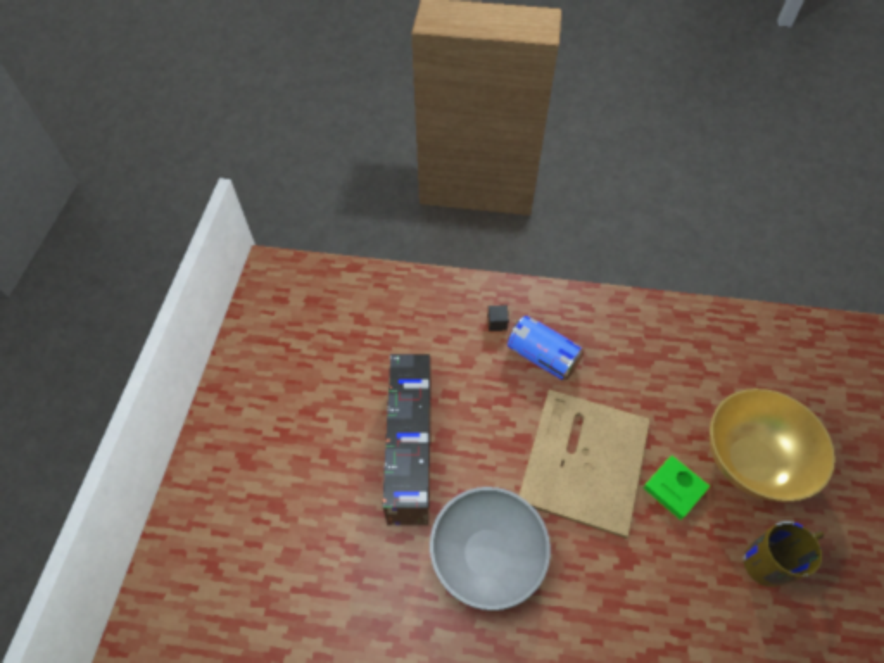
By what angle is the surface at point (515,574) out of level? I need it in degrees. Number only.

27

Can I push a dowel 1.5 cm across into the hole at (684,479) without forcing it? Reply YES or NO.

YES

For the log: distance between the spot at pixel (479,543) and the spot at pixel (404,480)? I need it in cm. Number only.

15.7

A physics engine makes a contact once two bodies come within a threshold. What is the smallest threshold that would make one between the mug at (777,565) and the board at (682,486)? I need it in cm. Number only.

9.3

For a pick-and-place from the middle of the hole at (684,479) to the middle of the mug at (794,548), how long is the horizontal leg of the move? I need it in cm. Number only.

16.2

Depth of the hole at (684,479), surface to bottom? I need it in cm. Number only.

1.6

